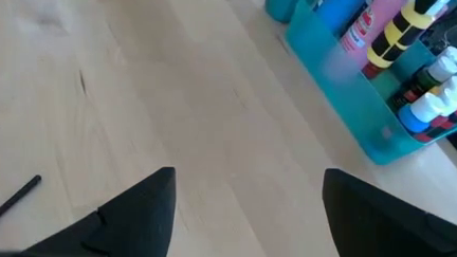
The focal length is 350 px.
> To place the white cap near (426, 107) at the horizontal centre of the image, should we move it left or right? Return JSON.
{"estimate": "left"}
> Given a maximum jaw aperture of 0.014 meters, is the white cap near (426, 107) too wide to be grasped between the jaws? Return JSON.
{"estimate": true}
